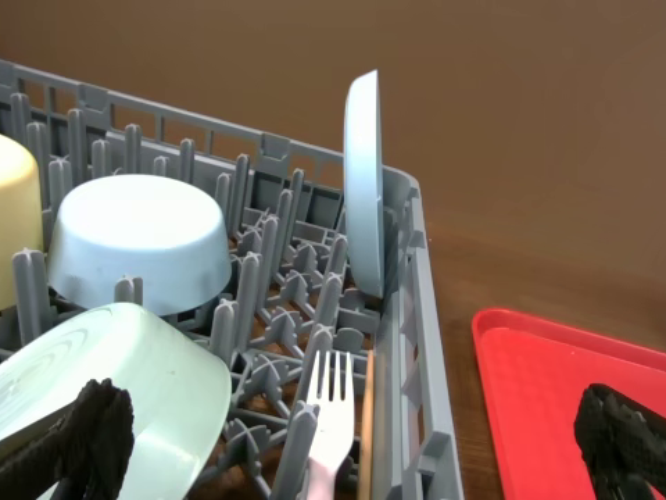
How much distance separates the camera from the spot at pixel [339, 271] in inches? Round it. Spell it out.
=> Thirteen inches
Given the spot at pixel [65, 57] and the spot at pixel [122, 377], return the one farther from the camera.
=> The spot at pixel [65, 57]
Find the distance between the spot at pixel [572, 67] and the spot at pixel [72, 93]. Use inches. Round it. Spell it out.
=> Twenty-two inches
Let me know the depth of the spot at pixel [572, 67]. Use inches. Round it. Spell it out.
=> Twenty inches
What distance separates the spot at pixel [650, 84] from the camera in inches? Round it. Spell it out.
=> Twenty inches
ok so the spot at pixel [199, 268] and the spot at pixel [72, 93], which one is further away from the camera in this shot
=> The spot at pixel [72, 93]
